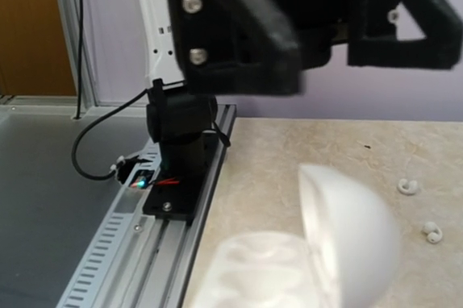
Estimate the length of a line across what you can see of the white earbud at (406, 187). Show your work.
Physical span ≈ 2.9 cm
Edge pixels: (397, 187), (418, 187)
Span in pixels = 418 - 397 = 21 px
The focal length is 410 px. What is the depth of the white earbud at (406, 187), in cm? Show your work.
Depth = focal length · physical span / span in pixels = 410 · 2.9 / 21 = 56.6 cm
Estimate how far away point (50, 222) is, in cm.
50.4
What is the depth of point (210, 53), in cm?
16.2
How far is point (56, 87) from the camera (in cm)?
147.0
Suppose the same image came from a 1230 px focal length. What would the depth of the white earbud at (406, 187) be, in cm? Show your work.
Depth = focal length · physical span / span in pixels = 1230 · 2.9 / 21 = 169.9 cm
